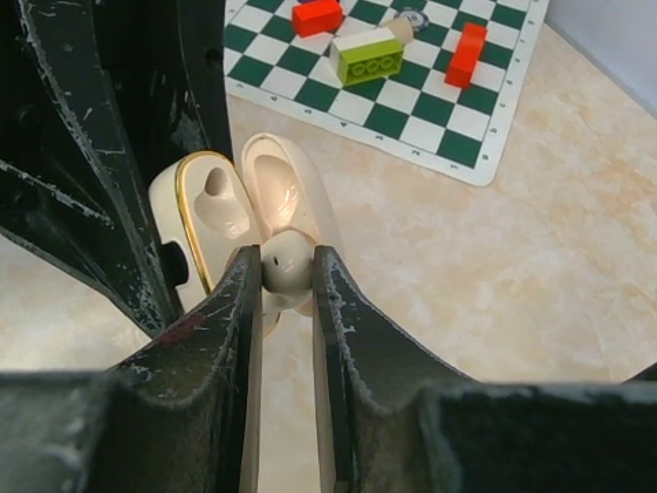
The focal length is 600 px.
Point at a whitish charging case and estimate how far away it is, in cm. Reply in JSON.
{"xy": [220, 208], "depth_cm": 16.3}
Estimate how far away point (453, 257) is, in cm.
49.6
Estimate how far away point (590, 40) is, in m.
0.679
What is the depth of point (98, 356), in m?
0.428
